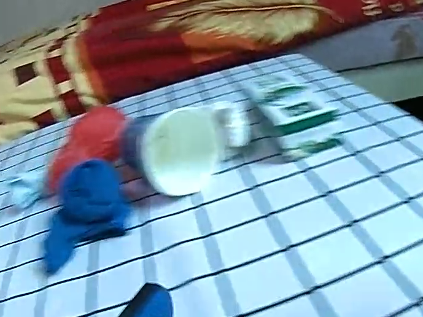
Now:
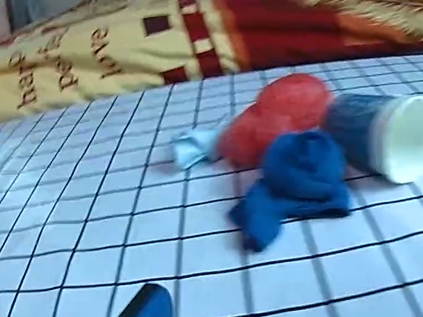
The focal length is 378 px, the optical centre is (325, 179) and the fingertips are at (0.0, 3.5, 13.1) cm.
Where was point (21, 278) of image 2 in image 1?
out of view
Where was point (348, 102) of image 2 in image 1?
[134, 125]
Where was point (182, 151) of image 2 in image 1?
[18, 192]
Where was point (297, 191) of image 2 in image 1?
[82, 216]
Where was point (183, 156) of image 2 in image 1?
[20, 197]
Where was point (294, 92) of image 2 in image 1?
[92, 124]
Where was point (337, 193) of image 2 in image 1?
[118, 213]
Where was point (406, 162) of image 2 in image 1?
[183, 174]
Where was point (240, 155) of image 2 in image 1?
[56, 189]
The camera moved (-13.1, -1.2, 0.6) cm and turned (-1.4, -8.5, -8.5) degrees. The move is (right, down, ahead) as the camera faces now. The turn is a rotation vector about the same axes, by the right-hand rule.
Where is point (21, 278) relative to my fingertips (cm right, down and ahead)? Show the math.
Match in image 1: out of view, so can't triangulate
Estimated depth ~ 21.4 cm
Right of the camera ~ -23.6 cm
Down from the camera ~ 7.6 cm
Offset = (right, down, depth) - fingertips = (-23.6, 7.6, 21.4) - (0.0, 3.5, 13.1) = (-23.6, 4.1, 8.3) cm
If I closed now, would that point be between the fingertips? no
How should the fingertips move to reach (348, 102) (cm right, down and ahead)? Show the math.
Match in image 1: (134, 125)
Lens distortion: too large to triangulate
Estimated depth ~ 30.6 cm
Right of the camera ~ 1.9 cm
Down from the camera ~ -6.4 cm
Offset = (right, down, depth) - fingertips = (1.9, -6.4, 30.6) - (0.0, 3.5, 13.1) = (1.9, -9.9, 17.5) cm
If I closed now, would that point be between the fingertips? no
